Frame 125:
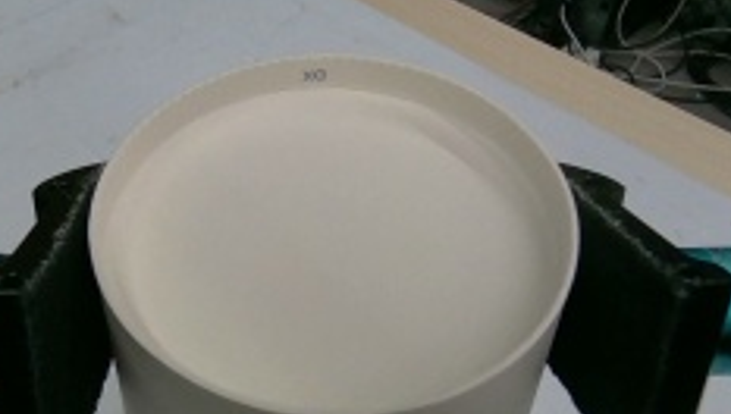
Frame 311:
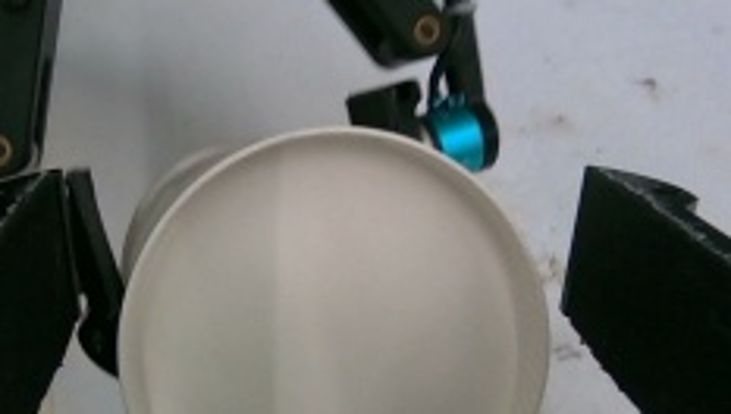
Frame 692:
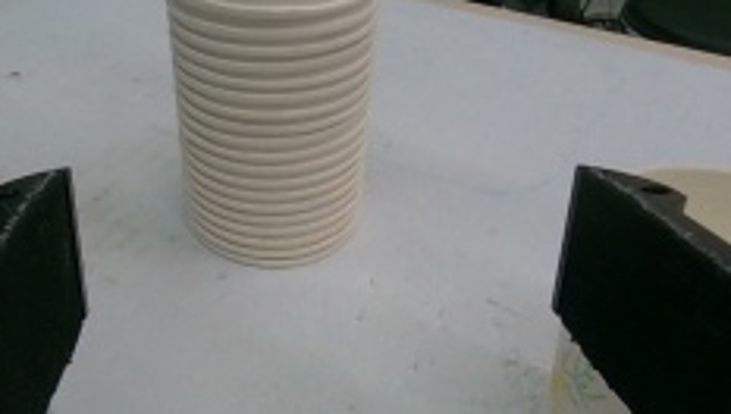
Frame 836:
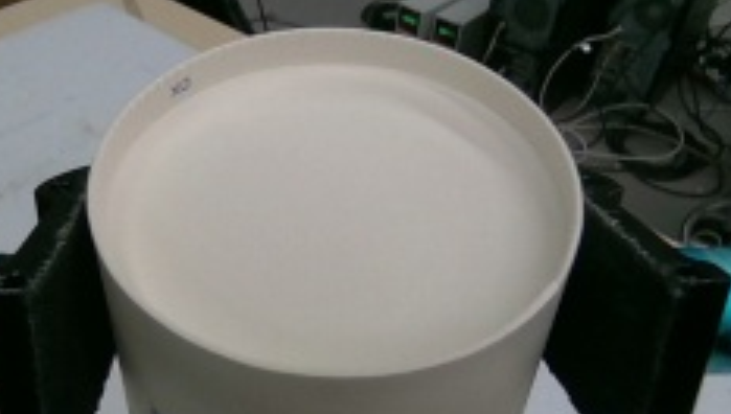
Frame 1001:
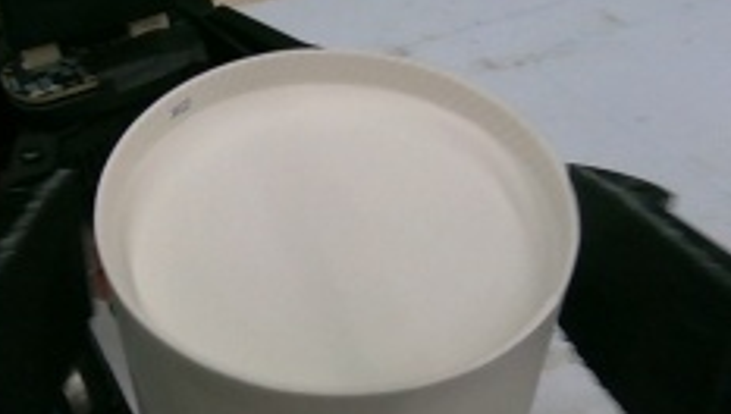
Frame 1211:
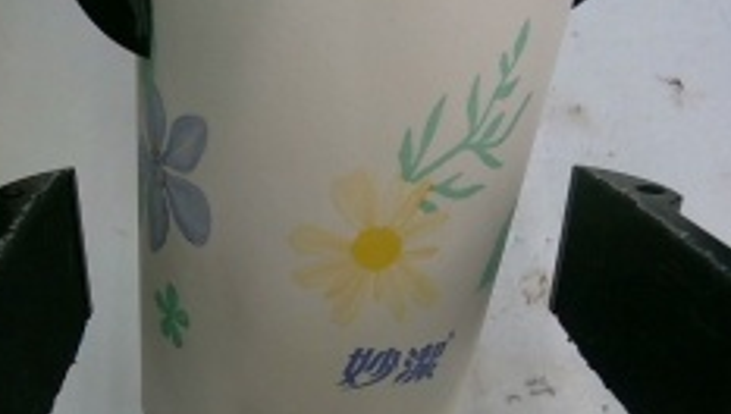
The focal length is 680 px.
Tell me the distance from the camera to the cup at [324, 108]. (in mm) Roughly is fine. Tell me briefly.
Estimated at 70 millimetres.
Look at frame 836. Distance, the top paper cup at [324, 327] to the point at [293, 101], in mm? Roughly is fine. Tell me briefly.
38 millimetres
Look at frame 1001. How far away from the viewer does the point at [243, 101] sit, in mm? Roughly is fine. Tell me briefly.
I'd say 99 millimetres.
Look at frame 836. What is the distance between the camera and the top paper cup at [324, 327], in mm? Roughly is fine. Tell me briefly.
The depth is 75 millimetres.
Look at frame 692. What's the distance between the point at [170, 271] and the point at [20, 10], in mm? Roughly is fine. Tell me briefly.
I get 321 millimetres.
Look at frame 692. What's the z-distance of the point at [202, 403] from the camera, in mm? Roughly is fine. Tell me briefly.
Roughly 204 millimetres from the viewpoint.
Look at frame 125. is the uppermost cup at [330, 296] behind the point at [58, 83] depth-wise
No
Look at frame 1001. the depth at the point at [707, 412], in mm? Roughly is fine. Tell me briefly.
77 millimetres or so.
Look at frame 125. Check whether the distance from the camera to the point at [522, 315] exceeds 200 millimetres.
No
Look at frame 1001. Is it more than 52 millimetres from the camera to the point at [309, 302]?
Yes
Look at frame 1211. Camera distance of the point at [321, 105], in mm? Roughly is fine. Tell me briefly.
I'd say 70 millimetres.
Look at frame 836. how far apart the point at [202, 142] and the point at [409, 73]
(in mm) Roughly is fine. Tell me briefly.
33 millimetres
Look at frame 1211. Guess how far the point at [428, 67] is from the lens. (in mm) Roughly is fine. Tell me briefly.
That's 71 millimetres.
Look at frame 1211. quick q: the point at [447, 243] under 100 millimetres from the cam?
Yes
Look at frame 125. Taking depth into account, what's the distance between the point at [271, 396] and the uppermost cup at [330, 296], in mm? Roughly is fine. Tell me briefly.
Close to 15 millimetres.
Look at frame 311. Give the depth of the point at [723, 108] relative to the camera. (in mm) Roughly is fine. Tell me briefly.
I'd estimate 313 millimetres.
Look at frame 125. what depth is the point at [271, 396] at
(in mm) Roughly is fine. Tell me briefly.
73 millimetres.
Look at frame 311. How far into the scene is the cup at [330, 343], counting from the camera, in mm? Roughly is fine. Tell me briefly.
The depth is 87 millimetres.
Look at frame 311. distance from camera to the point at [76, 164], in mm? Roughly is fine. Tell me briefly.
It's 254 millimetres away.
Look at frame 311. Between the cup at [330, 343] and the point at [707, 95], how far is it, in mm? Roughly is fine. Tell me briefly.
Somewhere around 281 millimetres.
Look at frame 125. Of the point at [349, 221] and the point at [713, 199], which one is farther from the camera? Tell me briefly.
The point at [713, 199] is deeper.
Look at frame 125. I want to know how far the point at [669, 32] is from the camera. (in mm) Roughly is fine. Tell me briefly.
1641 millimetres, roughly.
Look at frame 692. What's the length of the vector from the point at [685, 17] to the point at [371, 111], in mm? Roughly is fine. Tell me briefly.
About 902 millimetres.
